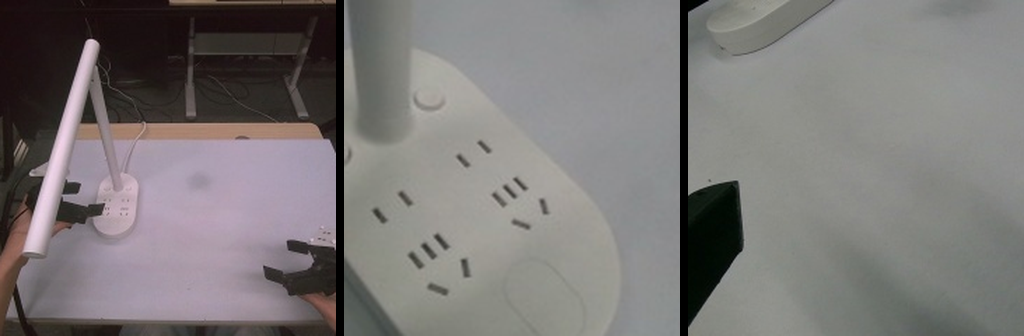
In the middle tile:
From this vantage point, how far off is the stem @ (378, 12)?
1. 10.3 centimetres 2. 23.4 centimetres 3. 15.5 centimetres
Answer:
3
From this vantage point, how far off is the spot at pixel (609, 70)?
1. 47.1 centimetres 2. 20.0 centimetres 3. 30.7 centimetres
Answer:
3
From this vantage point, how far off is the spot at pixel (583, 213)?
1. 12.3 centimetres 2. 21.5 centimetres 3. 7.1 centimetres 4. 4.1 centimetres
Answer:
2
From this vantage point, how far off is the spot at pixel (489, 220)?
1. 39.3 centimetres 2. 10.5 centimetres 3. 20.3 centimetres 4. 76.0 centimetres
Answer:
3
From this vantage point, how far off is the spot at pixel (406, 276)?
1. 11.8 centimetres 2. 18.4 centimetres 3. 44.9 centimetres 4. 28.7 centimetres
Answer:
2
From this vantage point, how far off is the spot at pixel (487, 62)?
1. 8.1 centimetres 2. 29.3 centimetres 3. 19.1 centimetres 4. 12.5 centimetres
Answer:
2
